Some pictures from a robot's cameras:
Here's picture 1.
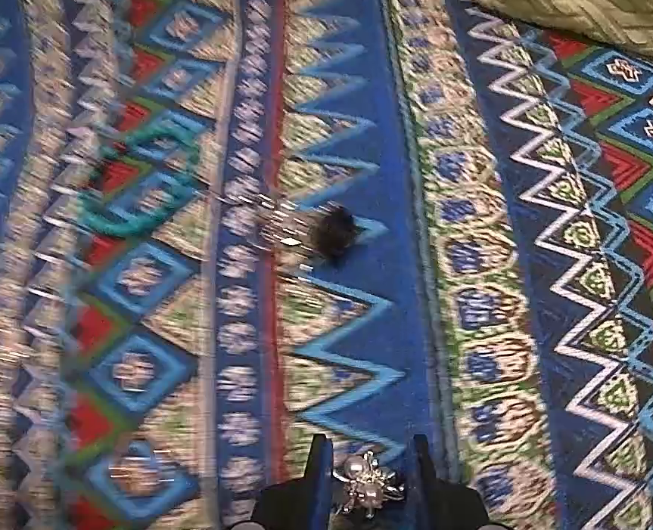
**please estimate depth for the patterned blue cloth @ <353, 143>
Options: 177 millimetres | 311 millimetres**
177 millimetres

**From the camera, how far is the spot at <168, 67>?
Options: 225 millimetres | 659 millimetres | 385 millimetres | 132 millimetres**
225 millimetres

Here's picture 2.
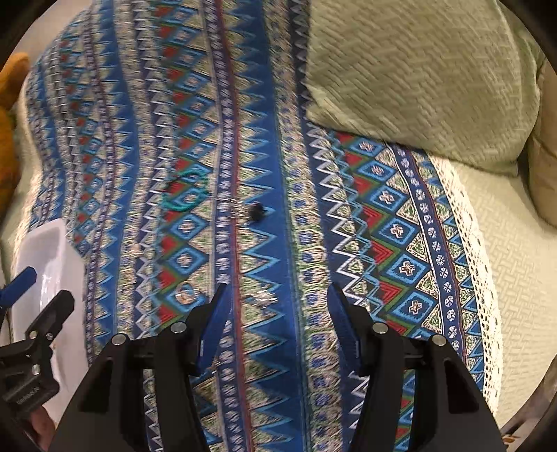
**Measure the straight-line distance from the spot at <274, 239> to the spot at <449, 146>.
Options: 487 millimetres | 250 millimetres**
250 millimetres

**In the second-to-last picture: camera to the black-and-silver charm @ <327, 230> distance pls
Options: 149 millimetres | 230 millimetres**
149 millimetres

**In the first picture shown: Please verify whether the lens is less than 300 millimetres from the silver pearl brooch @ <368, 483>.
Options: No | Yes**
Yes

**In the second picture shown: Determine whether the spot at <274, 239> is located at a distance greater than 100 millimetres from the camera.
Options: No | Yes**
Yes

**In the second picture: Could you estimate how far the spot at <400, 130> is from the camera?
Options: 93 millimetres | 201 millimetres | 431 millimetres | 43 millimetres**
201 millimetres

